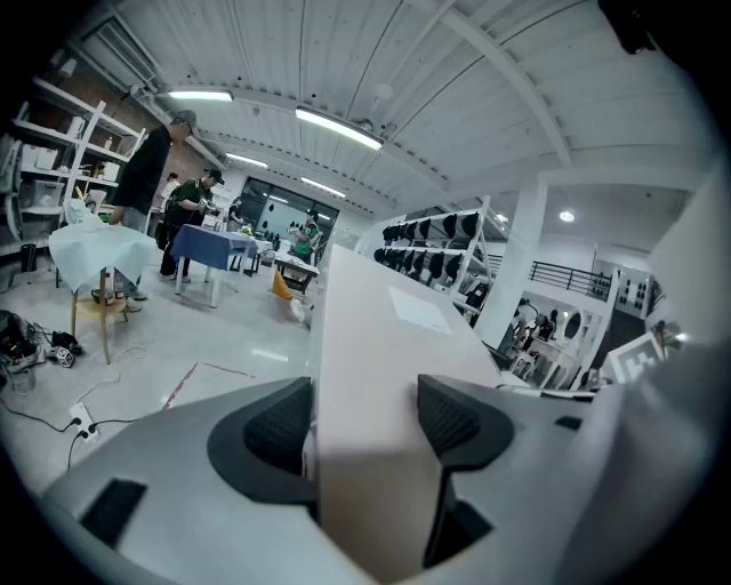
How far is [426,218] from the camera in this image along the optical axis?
201.7 centimetres

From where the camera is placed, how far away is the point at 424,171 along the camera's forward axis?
2.37 meters

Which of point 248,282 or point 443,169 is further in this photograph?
point 248,282

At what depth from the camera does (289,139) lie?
269.3 centimetres

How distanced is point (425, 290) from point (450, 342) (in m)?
0.07

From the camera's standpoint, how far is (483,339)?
142.6 cm

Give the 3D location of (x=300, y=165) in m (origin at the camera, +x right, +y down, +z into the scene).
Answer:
(-1.539, -3.116, 3.474)

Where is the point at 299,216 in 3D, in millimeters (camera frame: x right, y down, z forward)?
(-2073, -2470, 5071)

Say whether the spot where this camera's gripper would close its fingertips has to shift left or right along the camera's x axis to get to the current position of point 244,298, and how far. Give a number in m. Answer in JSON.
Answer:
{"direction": "left", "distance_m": 1.750}

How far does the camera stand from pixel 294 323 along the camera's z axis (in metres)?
2.13

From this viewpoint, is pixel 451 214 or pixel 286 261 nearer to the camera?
pixel 451 214

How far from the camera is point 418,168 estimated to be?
2.33 m

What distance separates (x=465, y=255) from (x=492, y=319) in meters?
0.67

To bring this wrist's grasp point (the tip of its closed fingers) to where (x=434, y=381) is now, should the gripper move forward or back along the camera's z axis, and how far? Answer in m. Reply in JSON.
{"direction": "back", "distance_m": 0.027}

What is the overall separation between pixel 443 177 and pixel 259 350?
140.38 inches

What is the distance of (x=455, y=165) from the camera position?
204.3 cm

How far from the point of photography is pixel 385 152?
7.150 ft

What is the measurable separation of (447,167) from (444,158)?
0.672ft

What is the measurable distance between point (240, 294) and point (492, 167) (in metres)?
4.06

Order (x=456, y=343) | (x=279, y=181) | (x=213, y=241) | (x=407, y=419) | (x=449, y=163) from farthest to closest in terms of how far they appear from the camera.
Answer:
(x=279, y=181) > (x=449, y=163) > (x=213, y=241) > (x=456, y=343) > (x=407, y=419)

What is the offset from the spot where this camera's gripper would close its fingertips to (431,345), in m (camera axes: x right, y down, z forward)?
(0.045, -0.012, 0.018)

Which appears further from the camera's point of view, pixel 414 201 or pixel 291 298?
pixel 414 201

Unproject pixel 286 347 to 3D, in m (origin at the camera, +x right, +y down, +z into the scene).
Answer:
(-0.781, 0.544, 1.590)

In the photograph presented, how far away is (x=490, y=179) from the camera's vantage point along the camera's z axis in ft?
5.86

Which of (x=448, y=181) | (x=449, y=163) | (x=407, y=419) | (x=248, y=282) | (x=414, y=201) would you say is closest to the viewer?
(x=407, y=419)

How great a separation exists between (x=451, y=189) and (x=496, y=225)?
153.2 centimetres

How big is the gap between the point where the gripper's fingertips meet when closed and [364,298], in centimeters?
5.5
